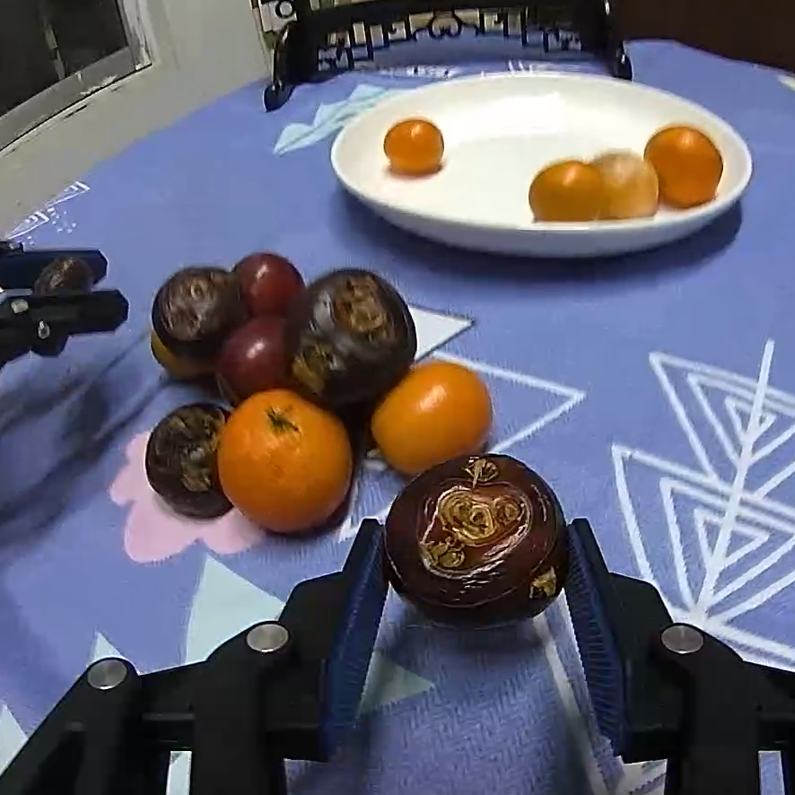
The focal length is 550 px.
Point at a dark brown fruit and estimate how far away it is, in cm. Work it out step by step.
Location: (476, 538)
Opposite edges: (385, 540), (566, 540)
Apparent size = 566 - 385 = 181 px
Physical size ≈ 3.7 cm
Depth = focal length · physical size / apparent size = 550 · 3.7 / 181 = 11.2 cm
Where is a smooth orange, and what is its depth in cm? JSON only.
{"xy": [286, 462], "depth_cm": 15.5}
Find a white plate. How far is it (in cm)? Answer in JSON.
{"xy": [520, 121], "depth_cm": 38.2}
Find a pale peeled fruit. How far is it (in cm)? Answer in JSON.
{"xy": [631, 182], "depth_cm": 25.9}
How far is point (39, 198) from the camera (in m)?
0.95
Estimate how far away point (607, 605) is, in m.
0.09
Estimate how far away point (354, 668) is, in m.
0.08
